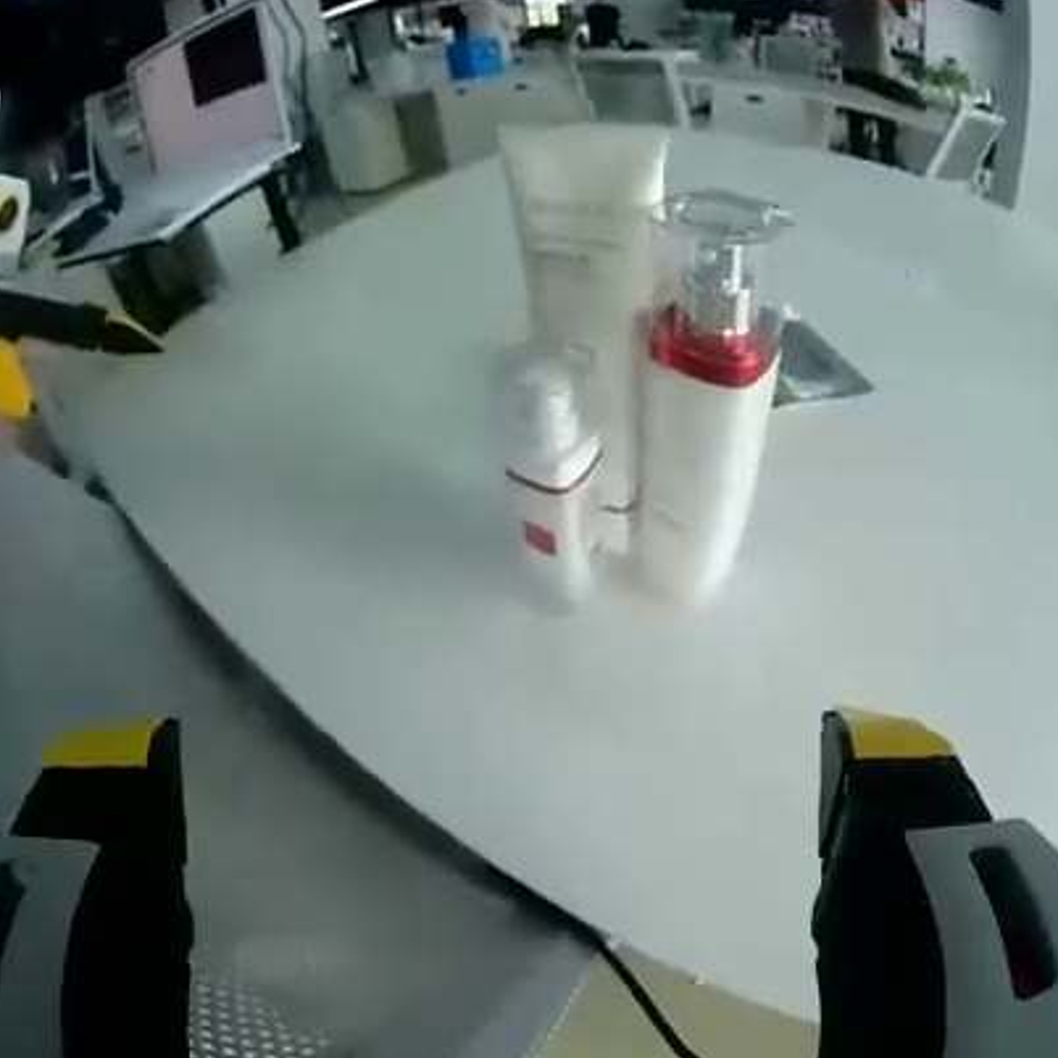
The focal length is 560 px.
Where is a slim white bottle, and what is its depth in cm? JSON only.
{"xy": [554, 446], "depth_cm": 17.8}
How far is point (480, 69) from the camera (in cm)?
249.0
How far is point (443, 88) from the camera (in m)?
2.508
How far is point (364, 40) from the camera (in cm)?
418.4
